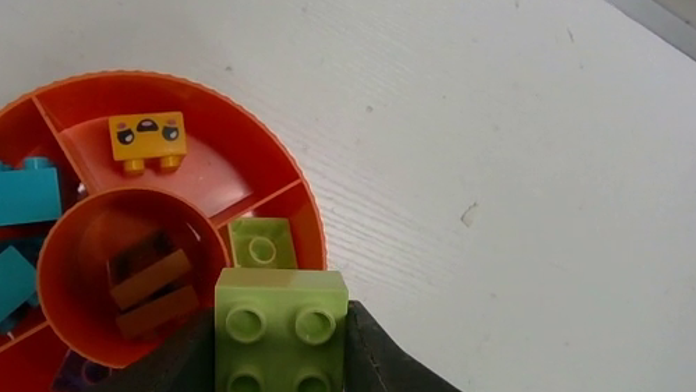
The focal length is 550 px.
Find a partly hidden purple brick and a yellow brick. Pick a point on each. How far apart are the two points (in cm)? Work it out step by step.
Partly hidden purple brick: at (80, 374), depth ≈ 24.3 cm
Yellow brick: at (147, 137), depth ≈ 24.1 cm
Difference in the image plane ≈ 10.9 cm
Depth difference = 24.3 - 24.1 = 0.2 cm
Total distance = √(difference in the image plane² + depth difference²) = √(10.9² + 0.2²) = 10.9 cm
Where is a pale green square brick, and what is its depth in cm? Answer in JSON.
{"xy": [278, 336], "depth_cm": 13.2}
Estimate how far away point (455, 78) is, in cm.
34.6
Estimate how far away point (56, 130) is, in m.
0.204
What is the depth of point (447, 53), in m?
0.344
